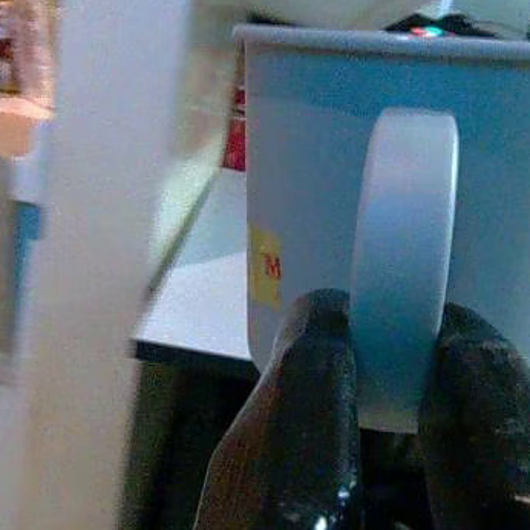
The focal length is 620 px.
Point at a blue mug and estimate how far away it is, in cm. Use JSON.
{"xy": [425, 212], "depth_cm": 8.2}
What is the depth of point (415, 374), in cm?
8.5
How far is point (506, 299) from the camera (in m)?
0.118
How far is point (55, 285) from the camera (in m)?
0.509
